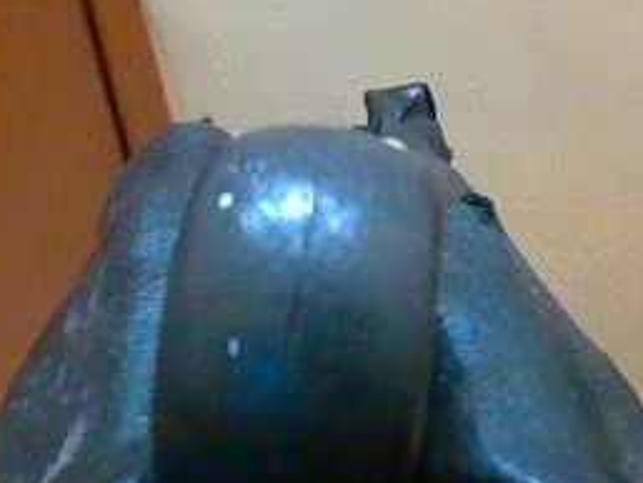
Operator: Which is further into the scene, the surface at (351, 28) or the surface at (579, 354)? Tell me briefly.
Robot: It would be the surface at (351, 28).
Operator: How distant is the surface at (311, 299) from the surface at (579, 354)? No need to be exact. Tell me briefly.
Robot: Close to 2 centimeters.
Operator: distance from the surface at (126, 326) to the surface at (351, 28)? No need to be exact. Tell me briefly.
Robot: About 55 centimeters, straight-line.
Operator: The surface at (511, 331) is less than 5 centimeters from camera, true? (yes/no)
Robot: No
Operator: What distance separates the surface at (531, 284) from the camera? No need to be exact. Tell me briefly.
Robot: 7 centimeters.
